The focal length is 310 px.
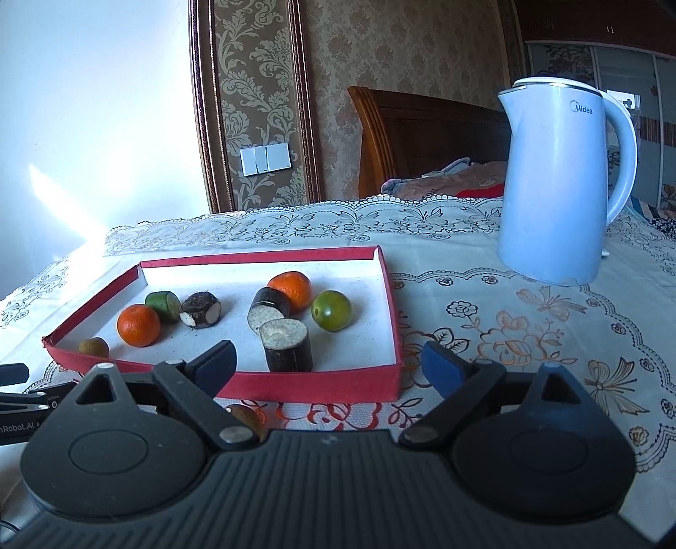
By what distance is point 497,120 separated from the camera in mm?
1944

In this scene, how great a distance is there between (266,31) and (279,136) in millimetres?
406

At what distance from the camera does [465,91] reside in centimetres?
172.7

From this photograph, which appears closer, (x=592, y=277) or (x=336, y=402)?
(x=336, y=402)

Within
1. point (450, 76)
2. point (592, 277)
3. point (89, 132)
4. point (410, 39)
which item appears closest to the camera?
point (592, 277)

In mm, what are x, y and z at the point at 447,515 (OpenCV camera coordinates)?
(18, 38, 35)

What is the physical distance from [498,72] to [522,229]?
2.590 metres

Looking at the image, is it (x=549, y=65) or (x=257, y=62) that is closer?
(x=257, y=62)

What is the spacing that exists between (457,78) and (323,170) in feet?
4.161

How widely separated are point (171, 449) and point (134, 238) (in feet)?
2.384

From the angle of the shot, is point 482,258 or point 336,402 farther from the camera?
point 482,258

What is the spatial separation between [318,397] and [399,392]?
0.052 meters

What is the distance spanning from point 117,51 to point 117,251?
2.269 feet

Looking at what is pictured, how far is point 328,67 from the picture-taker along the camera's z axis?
3.603ft

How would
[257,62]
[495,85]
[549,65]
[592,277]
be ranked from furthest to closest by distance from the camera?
[549,65] > [495,85] > [257,62] > [592,277]

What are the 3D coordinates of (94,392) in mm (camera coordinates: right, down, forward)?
(-64, 34, 63)

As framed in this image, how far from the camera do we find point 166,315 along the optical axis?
0.958 ft

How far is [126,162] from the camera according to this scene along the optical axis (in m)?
0.801

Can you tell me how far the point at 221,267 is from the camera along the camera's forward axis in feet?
1.222

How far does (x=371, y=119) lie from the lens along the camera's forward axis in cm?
118.3

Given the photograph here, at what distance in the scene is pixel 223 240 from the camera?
21.36 inches

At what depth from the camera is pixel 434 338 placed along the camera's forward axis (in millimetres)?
246

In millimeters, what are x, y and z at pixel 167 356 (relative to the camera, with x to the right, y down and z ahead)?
(-146, 81, 250)
